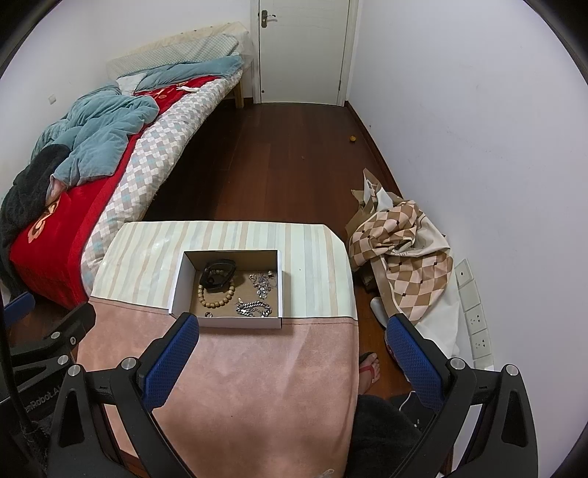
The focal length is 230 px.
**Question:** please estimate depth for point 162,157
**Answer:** Depth: 677 millimeters.

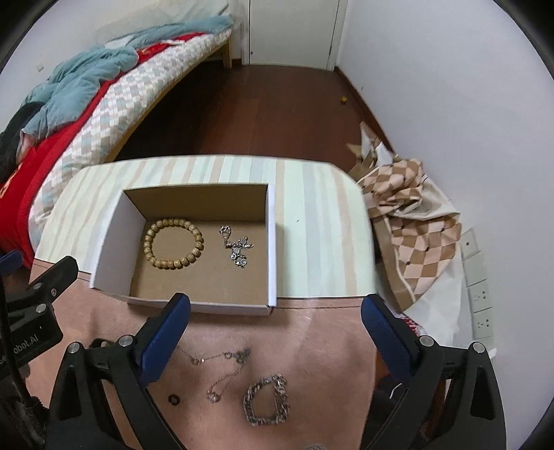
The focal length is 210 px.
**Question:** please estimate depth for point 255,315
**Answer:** Depth: 212 millimeters.

